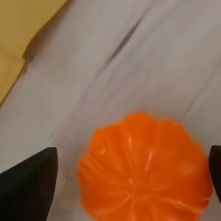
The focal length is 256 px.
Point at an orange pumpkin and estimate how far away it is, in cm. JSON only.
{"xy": [143, 179], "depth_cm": 8.8}
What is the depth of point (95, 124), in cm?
12.1
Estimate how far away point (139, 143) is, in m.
0.09
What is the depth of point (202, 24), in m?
0.11
